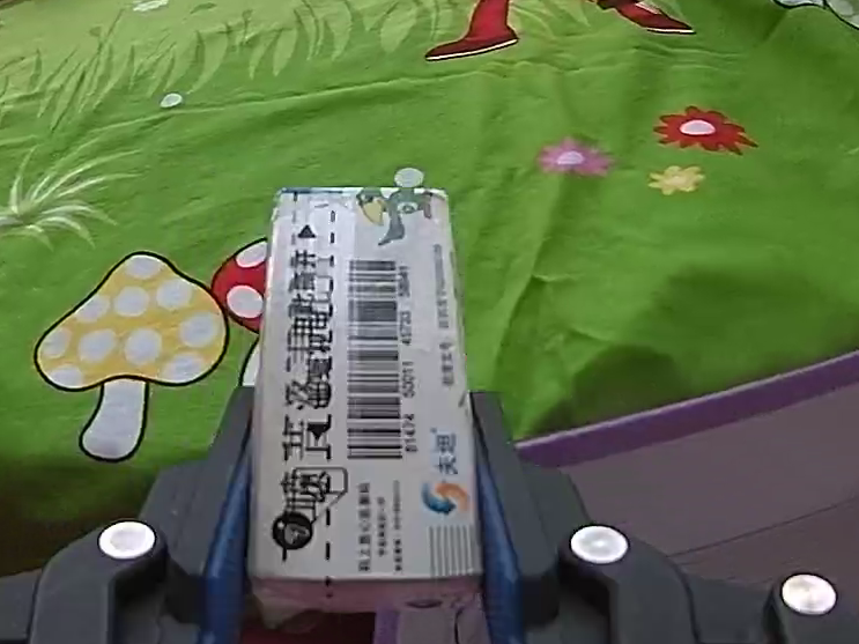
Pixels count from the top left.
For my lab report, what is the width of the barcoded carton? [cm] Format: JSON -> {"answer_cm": 3.3}
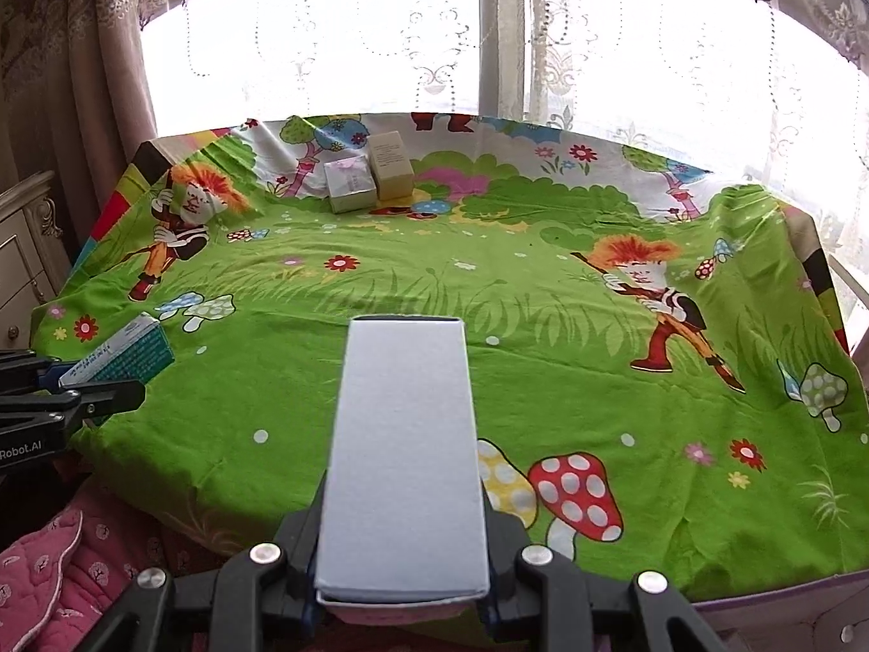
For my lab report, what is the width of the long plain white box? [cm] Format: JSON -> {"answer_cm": 3.5}
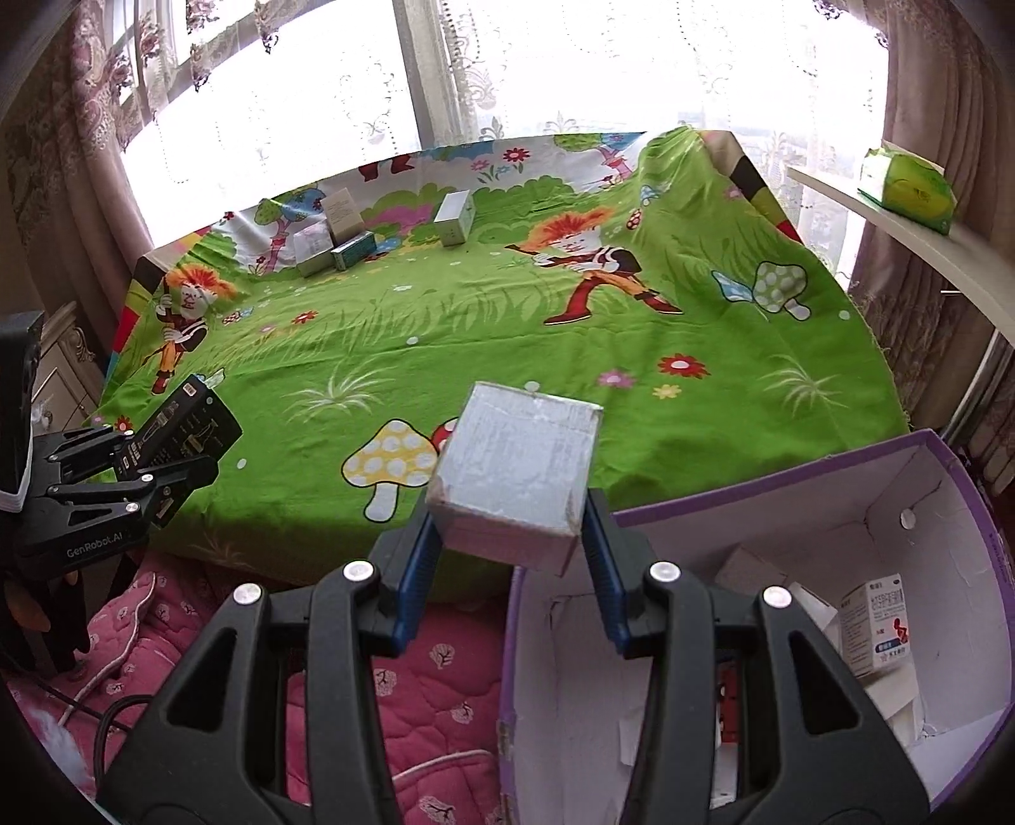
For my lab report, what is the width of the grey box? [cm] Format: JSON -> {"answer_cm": 3.8}
